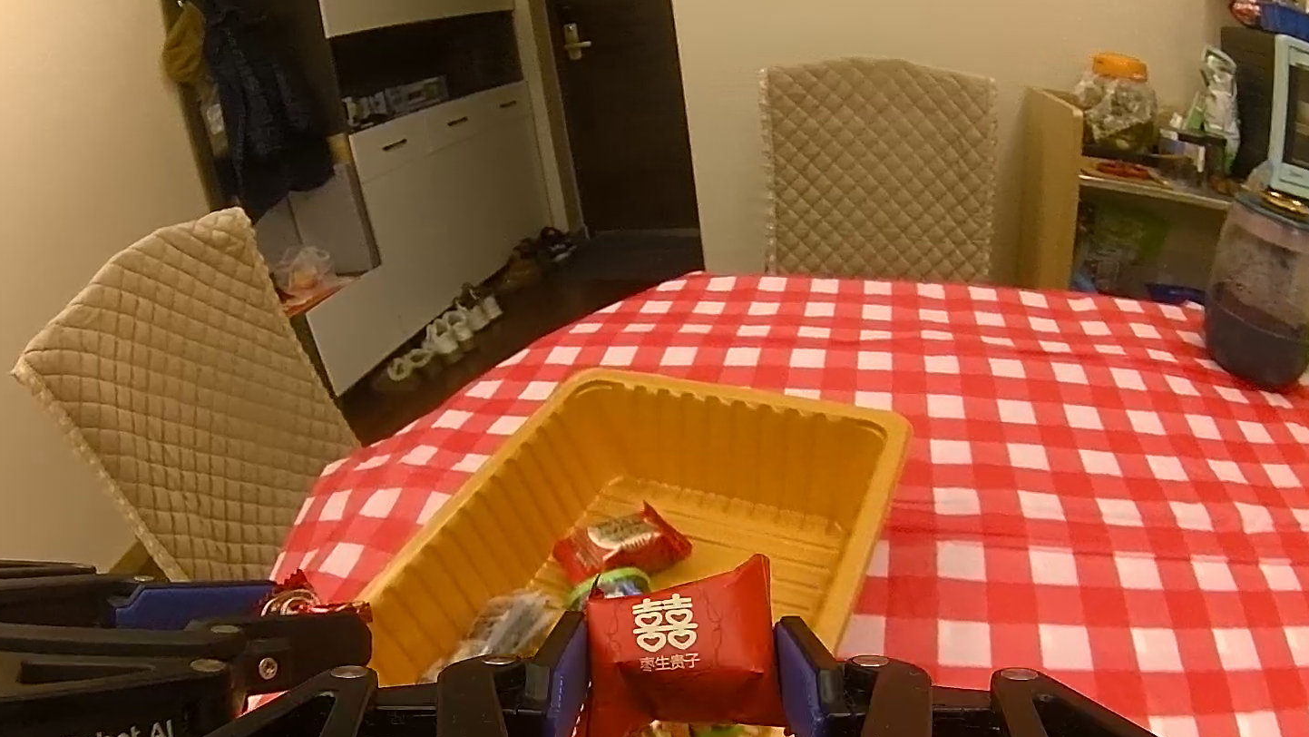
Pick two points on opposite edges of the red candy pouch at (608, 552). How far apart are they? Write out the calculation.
True size ~ 6.6 cm
Endpoints: (563, 569), (675, 529)
Size in the image = sqrt((675 - 563)**2 + (569 - 529)**2) = 119 px
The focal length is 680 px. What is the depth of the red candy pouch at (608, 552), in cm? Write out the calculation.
Distance = focal length * true size / size in the image = 680 * 6.6 / 119 = 37.7 cm
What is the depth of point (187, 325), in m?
0.73
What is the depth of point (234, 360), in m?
0.81
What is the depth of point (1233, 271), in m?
0.43
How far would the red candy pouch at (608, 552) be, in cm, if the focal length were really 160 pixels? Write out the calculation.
Distance = focal length * true size / size in the image = 160 * 6.6 / 119 = 8.9 cm
